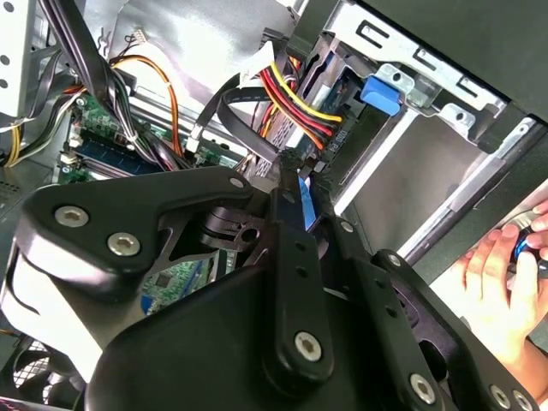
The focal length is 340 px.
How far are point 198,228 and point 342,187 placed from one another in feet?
0.30

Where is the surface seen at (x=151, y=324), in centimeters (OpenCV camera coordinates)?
(-2.2, 2.2, 6.3)

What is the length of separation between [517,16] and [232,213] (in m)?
0.12

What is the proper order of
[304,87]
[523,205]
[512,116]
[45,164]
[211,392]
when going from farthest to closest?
1. [523,205]
2. [45,164]
3. [304,87]
4. [512,116]
5. [211,392]

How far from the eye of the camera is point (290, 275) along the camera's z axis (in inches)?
3.12

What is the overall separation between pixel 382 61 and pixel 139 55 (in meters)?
0.20

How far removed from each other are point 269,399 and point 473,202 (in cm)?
14.2

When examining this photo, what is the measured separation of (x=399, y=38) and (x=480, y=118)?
0.06 m

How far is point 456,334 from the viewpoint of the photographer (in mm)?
94

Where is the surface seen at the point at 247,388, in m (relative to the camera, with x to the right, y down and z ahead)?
(-0.004, 0.032, 0.059)

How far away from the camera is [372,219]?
0.26 m

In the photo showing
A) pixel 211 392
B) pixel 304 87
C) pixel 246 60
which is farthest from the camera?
pixel 246 60

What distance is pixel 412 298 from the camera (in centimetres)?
10.6

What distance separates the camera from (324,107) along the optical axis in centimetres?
15.8

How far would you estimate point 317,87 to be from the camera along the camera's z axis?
0.16 metres

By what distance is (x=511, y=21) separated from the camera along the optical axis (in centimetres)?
11.6

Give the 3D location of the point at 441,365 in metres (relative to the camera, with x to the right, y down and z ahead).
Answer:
(0.047, 0.045, 0.093)

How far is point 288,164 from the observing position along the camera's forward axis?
5.66 inches

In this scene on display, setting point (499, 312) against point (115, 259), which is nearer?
point (115, 259)

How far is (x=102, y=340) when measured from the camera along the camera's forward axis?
0.203ft

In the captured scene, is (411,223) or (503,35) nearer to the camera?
(503,35)

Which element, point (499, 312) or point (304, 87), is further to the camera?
point (499, 312)
